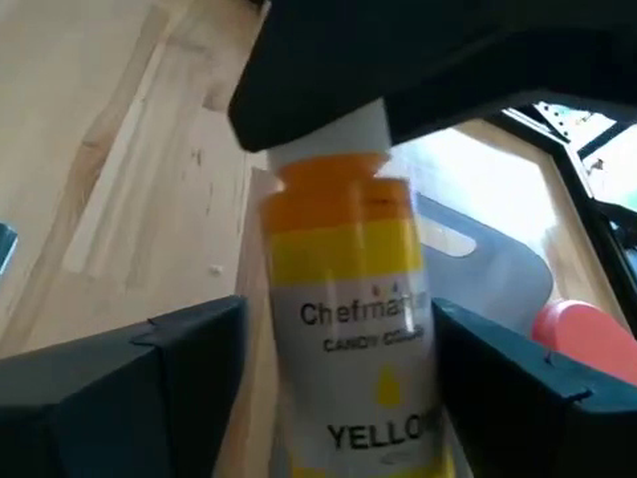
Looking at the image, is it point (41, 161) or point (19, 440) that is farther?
point (41, 161)

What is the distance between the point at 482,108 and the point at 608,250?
0.477m

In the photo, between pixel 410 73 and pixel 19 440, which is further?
pixel 410 73

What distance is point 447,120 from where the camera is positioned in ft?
0.340

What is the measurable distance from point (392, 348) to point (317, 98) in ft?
0.157

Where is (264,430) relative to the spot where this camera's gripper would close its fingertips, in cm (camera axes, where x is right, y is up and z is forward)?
(-3.2, -7.5, 10.0)

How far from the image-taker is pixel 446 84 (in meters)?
0.102

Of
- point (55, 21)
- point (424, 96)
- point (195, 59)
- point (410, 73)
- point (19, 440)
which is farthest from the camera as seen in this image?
point (195, 59)

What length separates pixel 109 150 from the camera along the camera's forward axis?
24.9 centimetres

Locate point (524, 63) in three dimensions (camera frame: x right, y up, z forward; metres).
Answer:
(0.046, 0.039, 0.097)

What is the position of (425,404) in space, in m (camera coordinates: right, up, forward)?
(0.021, -0.033, 0.086)

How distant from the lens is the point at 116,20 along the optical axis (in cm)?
31.2

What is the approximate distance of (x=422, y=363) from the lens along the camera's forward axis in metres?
0.086

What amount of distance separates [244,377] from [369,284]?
156mm

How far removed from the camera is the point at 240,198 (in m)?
0.280

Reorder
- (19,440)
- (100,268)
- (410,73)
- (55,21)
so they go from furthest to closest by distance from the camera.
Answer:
(55,21) > (100,268) > (410,73) > (19,440)

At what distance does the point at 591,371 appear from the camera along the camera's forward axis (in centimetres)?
6.9

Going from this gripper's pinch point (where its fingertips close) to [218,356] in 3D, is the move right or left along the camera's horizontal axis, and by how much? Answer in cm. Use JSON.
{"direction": "left", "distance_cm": 2.5}

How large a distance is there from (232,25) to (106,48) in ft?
0.423

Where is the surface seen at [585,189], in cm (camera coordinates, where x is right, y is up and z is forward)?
(32.4, 6.0, 53.3)

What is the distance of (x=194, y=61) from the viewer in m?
0.331

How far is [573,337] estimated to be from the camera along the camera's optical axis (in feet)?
1.098

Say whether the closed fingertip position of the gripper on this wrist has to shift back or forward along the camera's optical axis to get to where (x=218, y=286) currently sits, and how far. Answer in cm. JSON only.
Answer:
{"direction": "forward", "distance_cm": 12.9}

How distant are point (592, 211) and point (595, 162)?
3.049 meters

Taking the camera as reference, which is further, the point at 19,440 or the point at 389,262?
the point at 389,262

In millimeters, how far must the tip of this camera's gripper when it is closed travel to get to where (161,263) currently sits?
149

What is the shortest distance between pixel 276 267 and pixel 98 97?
24.1 cm
